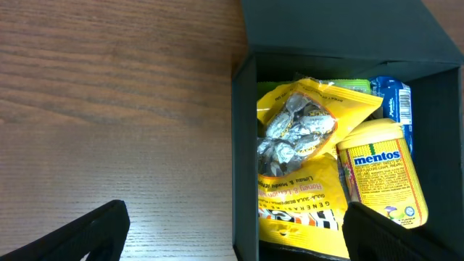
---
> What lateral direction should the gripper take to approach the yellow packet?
right
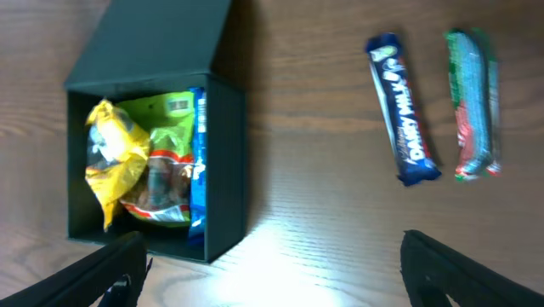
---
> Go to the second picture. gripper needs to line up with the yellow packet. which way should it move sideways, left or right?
left
